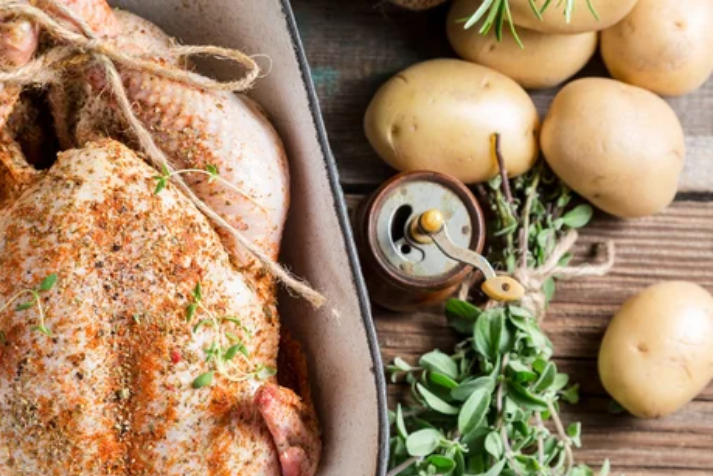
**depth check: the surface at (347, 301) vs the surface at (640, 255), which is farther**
I'd go with the surface at (640, 255).

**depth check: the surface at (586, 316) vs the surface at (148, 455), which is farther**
I'd go with the surface at (586, 316).

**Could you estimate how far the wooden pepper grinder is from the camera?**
Looks like 27.2in.

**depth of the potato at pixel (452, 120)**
It's about 27.4in away.

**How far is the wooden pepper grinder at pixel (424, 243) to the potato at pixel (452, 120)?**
Best guess: 2.4in.

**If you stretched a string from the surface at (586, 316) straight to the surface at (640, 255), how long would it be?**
Estimated: 1.7in.

